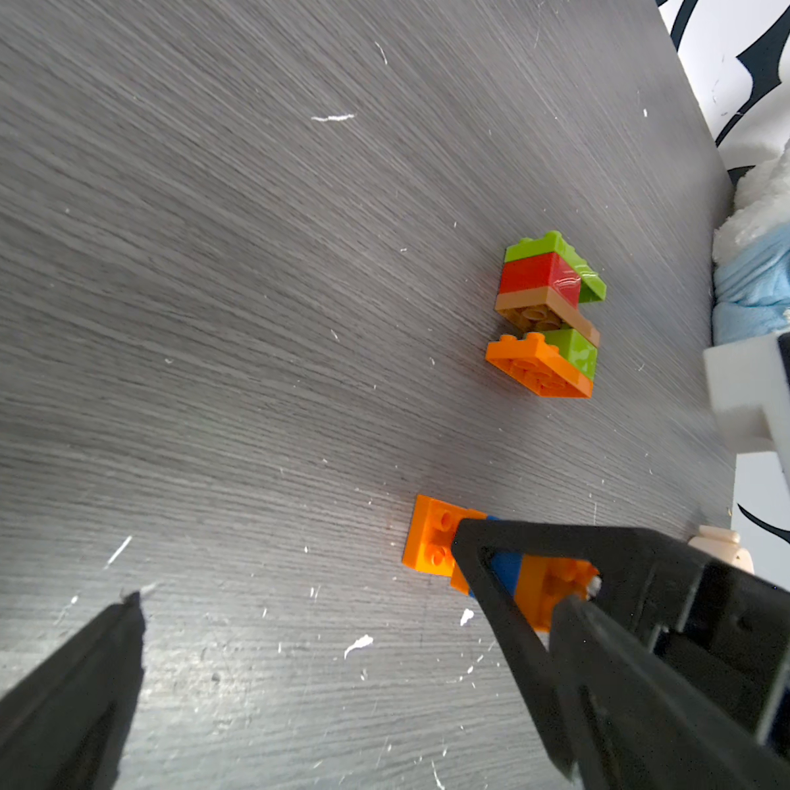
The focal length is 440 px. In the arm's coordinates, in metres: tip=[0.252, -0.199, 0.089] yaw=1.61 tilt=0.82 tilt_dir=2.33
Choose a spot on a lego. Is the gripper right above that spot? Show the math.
Lego: at (536, 308)
Where the gripper would land: (206, 543)
Error right in the picture ≈ 0.176 m
Error up in the picture ≈ 0.092 m
Picture right, in the arm's axes = (cos(yaw), sin(yaw)) = (cos(1.61), sin(1.61)) = (-0.039, 0.999)
Picture up, in the arm's axes = (-sin(yaw), cos(yaw)) = (-0.999, -0.039)
Move = error right * picture right + error up * picture up = 0.176 * (-0.039, 0.999) + 0.092 * (-0.999, -0.039) = (-0.099, 0.172) m
New position = tip + move = (0.252, -0.199) + (-0.099, 0.172) = (0.153, -0.027) m
Length of the move = sqrt((-0.099)^2 + 0.172^2) = 0.198 m
Lined up (within 0.02 m)? 0.198 >= 0.02, so no
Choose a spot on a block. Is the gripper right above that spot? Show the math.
Block: at (532, 360)
Where the gripper would land: (206, 543)
Error right in the picture ≈ 0.166 m
Error up in the picture ≈ 0.065 m
Picture right, in the arm's axes = (cos(yaw), sin(yaw)) = (cos(1.61), sin(1.61)) = (-0.039, 0.999)
Picture up, in the arm's axes = (-sin(yaw), cos(yaw)) = (-0.999, -0.039)
Move = error right * picture right + error up * picture up = 0.166 * (-0.039, 0.999) + 0.065 * (-0.999, -0.039) = (-0.071, 0.163) m
New position = tip + move = (0.252, -0.199) + (-0.071, 0.163) = (0.181, -0.036) m
Length of the move = sqrt((-0.071)^2 + 0.163^2) = 0.178 m
Lined up (within 0.02 m)? 0.178 >= 0.02, so no
